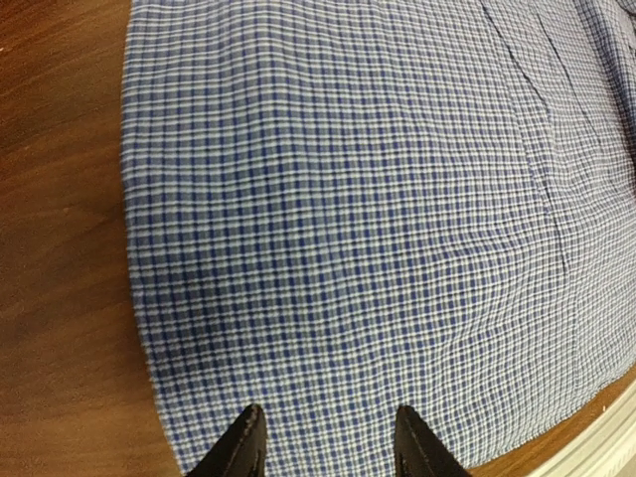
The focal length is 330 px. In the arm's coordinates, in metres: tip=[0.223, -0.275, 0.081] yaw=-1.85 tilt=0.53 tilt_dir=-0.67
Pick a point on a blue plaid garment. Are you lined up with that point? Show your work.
Blue plaid garment: pixel (381, 193)
Going straight down, the gripper lands at: (299, 364)
Offset right in the image ≈ 0.042 m
Offset up in the image ≈ 0.087 m
Image right, in the arm's axes = (cos(yaw), sin(yaw)) = (cos(-1.85), sin(-1.85)) = (-0.276, -0.961)
Image up, in the arm's axes = (-sin(yaw), cos(yaw)) = (0.961, -0.276)
Move = offset right * image right + offset up * image up = 0.042 * (-0.276, -0.961) + 0.087 * (0.961, -0.276) = (0.072, -0.064) m
Goal = tip + move = (0.223, -0.275) + (0.072, -0.064) = (0.295, -0.339) m
Distance to move = sqrt(0.072^2 + (-0.064)^2) = 0.096 m
Lined up (within 0.02 m)? 0.096 >= 0.02, so no
